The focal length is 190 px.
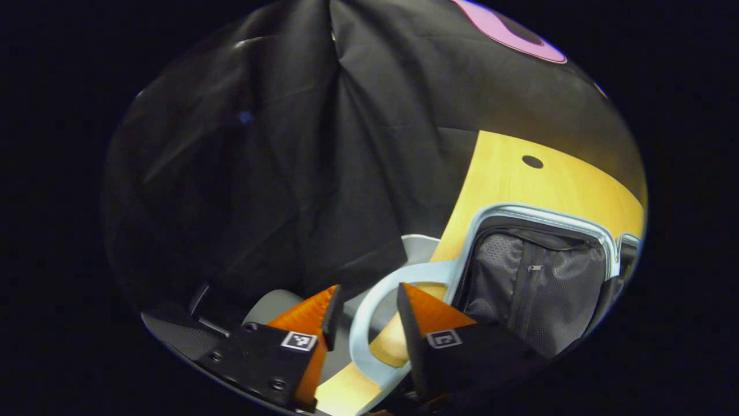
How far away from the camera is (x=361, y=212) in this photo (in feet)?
2.168

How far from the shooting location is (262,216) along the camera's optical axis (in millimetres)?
462

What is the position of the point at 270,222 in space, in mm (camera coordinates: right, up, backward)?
(-289, -38, -487)

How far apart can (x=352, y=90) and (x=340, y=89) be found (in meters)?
0.043

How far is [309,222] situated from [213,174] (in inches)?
13.68

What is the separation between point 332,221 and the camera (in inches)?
25.05

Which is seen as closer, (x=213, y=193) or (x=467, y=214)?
(x=467, y=214)

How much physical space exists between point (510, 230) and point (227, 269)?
679 millimetres

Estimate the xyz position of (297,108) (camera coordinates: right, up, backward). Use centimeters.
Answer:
(-18.4, 30.1, -38.1)

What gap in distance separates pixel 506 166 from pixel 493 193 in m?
0.109

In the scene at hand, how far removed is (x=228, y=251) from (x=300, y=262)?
27.5 cm

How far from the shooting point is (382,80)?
407mm

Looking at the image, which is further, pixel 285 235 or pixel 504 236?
pixel 285 235

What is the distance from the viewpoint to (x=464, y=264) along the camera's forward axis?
0.438ft

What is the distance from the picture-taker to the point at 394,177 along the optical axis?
682 mm

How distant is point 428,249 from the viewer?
1.009 m

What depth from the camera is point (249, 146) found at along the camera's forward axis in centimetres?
34.9

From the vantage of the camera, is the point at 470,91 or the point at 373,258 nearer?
the point at 470,91

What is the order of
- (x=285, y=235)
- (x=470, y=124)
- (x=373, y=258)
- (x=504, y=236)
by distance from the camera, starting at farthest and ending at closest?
(x=373, y=258), (x=285, y=235), (x=470, y=124), (x=504, y=236)

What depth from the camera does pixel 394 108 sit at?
18.94 inches

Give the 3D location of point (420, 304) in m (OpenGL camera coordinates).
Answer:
(0.031, -0.065, -0.098)

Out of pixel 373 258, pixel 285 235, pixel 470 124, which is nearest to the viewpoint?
pixel 470 124

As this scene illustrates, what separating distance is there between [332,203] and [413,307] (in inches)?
21.24
